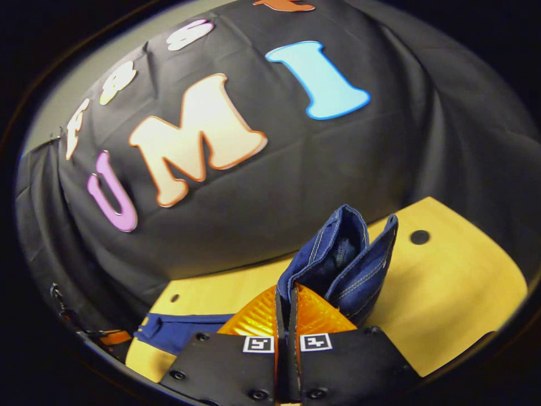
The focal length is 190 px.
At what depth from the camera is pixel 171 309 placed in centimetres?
48.7

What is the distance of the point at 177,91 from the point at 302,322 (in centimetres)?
55.0

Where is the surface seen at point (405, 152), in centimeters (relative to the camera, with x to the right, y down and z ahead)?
(37.5, -16.7, 39.0)

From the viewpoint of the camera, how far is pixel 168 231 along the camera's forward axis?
0.527 m

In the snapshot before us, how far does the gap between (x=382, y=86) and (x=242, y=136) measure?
40.4cm

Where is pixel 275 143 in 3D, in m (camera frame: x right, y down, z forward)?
(0.010, -0.154, 0.396)

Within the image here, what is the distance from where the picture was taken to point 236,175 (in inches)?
16.96

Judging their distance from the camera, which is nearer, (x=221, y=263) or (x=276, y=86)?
(x=276, y=86)

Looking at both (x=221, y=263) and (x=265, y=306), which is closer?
(x=265, y=306)

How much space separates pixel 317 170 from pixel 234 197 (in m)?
0.221

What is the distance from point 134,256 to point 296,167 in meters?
0.797

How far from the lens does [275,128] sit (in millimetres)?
381

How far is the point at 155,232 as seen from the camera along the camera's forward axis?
535 millimetres

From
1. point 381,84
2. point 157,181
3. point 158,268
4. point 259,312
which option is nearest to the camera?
point 259,312

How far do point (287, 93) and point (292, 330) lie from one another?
1.501ft

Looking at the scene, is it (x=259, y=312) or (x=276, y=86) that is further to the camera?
(x=276, y=86)

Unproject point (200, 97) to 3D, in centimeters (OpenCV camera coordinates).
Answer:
(-17.7, -29.0, 34.9)

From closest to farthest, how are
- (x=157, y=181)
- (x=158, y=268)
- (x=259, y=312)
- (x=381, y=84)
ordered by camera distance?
(x=259, y=312) → (x=381, y=84) → (x=157, y=181) → (x=158, y=268)

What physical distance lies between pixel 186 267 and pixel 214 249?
190 millimetres

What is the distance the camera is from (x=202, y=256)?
0.565 metres

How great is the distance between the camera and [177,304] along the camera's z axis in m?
0.503

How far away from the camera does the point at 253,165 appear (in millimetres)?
418

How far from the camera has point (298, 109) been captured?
365 mm
